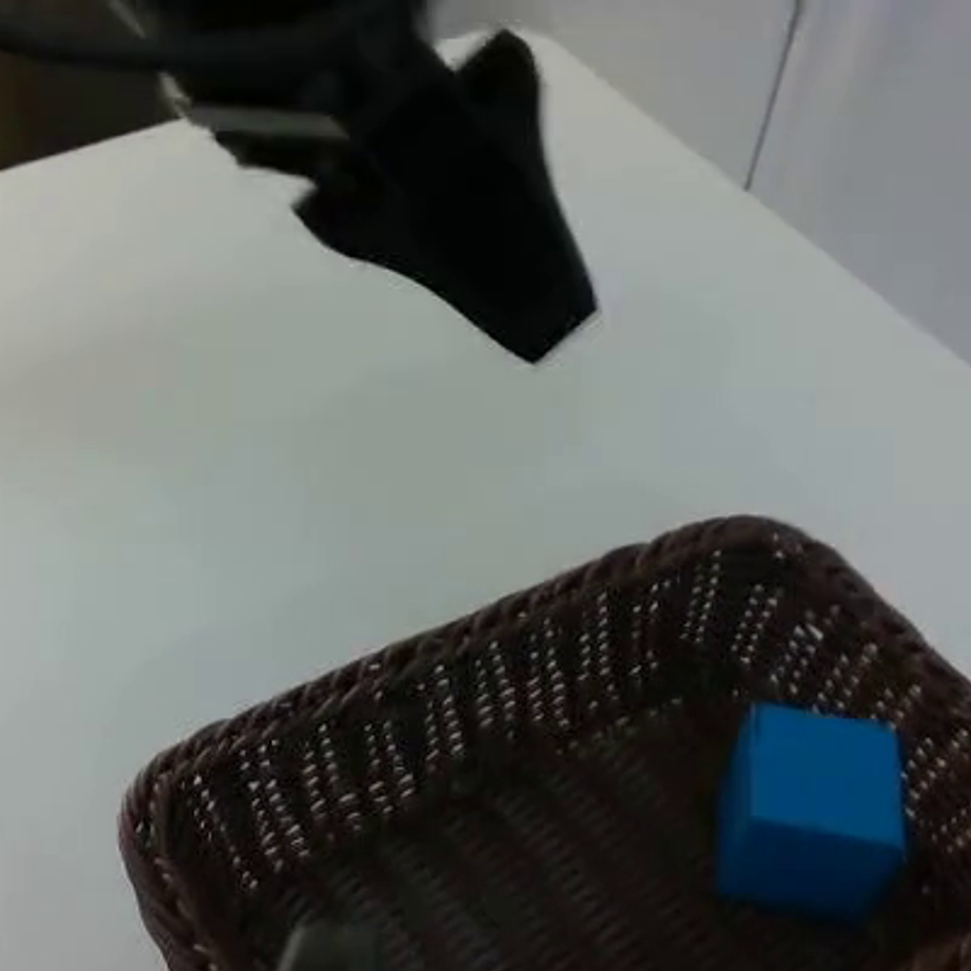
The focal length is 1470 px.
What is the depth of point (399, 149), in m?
0.298
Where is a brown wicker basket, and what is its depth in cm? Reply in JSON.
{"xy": [304, 719], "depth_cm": 51.0}
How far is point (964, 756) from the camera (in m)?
0.526
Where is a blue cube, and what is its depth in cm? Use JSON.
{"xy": [811, 809], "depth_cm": 49.3}
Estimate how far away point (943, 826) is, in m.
0.538
